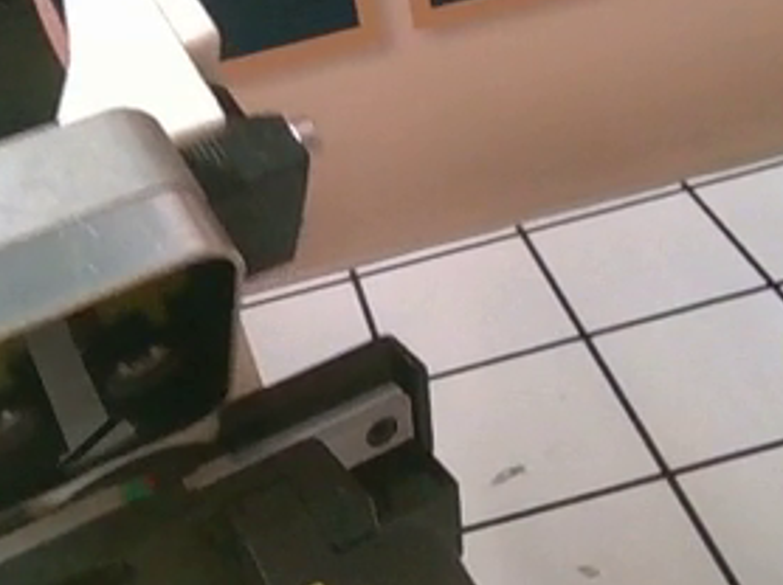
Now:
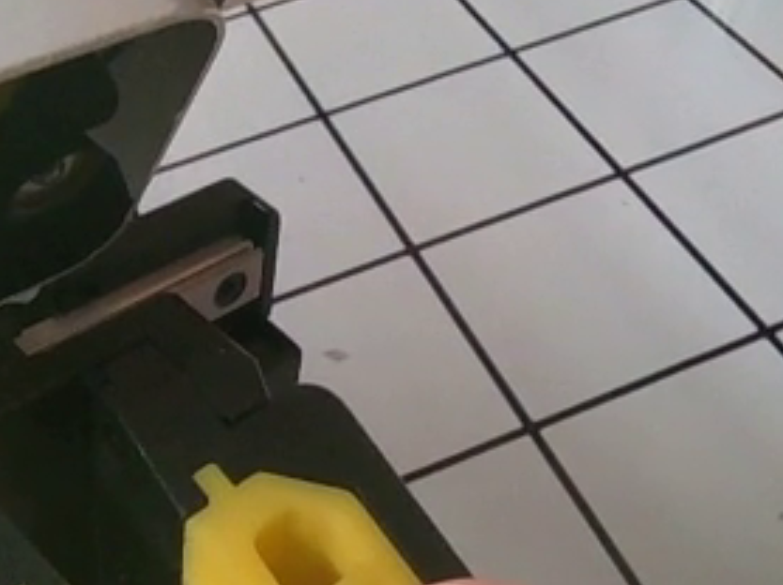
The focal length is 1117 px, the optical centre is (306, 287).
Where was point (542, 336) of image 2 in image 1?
out of view
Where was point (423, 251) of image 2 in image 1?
[679, 476]
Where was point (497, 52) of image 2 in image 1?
[757, 281]
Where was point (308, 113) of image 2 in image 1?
[571, 333]
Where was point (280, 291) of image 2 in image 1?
[536, 501]
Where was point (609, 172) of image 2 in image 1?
out of view
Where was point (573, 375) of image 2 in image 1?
out of view
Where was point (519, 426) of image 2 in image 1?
out of view
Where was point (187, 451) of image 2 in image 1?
moved
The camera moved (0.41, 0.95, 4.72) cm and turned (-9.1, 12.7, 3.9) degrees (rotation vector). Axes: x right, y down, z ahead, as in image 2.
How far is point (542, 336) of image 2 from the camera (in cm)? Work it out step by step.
Same point in image 1: out of view, so can't triangulate
Depth by eye ≈ 42.8 cm
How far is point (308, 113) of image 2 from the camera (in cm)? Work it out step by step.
Same point in image 1: (571, 333)
Lens distortion: small
With the camera's turn undone = (571, 333) rotated by (9.1, -12.7, -3.9) degrees = (316, 146)
Parallax in y = 146 - 113 = 33 px
Pixels from centre = 146 - 287 = -141 px
Depth = (focal length * move down - pixels from centre * move ahead) / parallax = (1117 * 0.95 - (-141) * 4.72) / 33 = (1061.15 - (-665.52)) / 33 = 1726.67 / 33 = 52.3 cm
